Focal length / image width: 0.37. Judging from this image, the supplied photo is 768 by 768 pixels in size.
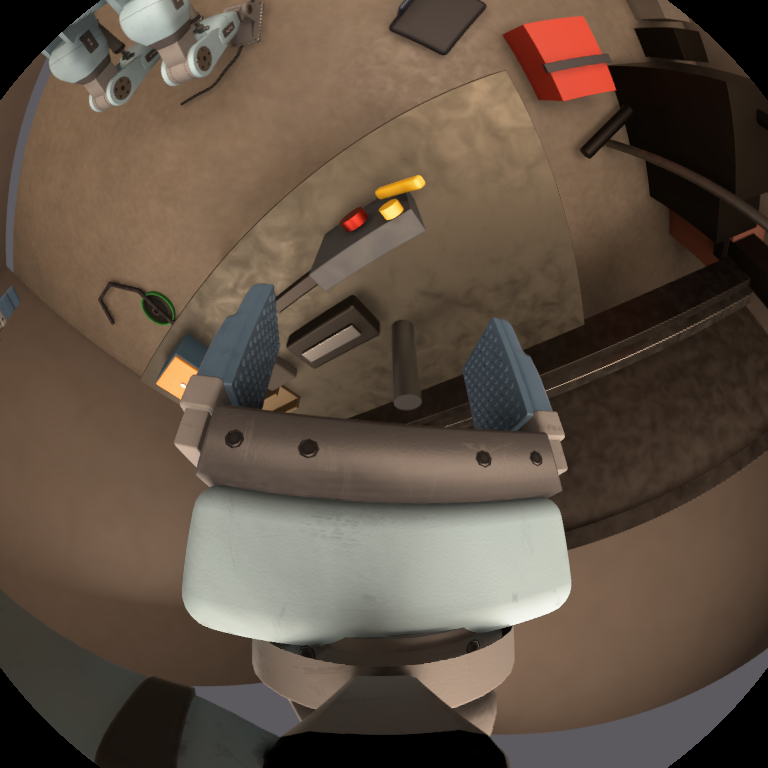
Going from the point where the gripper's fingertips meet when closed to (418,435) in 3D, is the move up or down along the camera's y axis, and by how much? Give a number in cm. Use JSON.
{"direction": "down", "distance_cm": 3.7}

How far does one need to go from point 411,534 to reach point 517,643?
2290 millimetres

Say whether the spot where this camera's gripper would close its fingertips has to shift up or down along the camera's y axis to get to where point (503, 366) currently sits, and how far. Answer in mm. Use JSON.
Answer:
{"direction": "down", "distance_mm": 18}

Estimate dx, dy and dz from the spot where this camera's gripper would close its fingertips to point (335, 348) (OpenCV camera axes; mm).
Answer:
(-113, -59, 539)

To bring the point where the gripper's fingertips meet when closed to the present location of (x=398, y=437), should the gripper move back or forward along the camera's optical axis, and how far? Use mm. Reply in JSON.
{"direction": "back", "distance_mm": 61}

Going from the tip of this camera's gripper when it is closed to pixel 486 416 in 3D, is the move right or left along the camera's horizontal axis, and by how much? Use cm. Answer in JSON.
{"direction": "right", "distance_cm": 4.6}

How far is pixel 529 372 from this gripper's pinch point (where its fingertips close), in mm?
67

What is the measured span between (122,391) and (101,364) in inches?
13.83

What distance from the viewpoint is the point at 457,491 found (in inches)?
2.45

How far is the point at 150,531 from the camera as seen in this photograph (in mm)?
1709

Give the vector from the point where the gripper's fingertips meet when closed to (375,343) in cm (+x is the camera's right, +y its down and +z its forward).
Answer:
(-2.1, -8.1, 61.4)

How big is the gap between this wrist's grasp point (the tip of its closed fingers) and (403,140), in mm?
441

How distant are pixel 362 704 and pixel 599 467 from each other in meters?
0.98

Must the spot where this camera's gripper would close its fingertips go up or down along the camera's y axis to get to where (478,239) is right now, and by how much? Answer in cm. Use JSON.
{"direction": "up", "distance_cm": 26.5}

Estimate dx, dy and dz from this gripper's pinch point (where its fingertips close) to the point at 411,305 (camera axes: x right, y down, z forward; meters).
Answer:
(0.065, -0.157, 0.516)

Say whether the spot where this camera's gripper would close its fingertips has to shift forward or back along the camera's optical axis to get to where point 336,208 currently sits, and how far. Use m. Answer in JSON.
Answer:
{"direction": "forward", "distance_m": 0.328}

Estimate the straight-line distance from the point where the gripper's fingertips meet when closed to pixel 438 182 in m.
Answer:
0.45

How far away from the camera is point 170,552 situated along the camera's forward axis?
1779mm

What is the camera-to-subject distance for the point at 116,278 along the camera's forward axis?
1289mm

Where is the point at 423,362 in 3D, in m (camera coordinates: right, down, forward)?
(0.111, -0.061, 0.804)
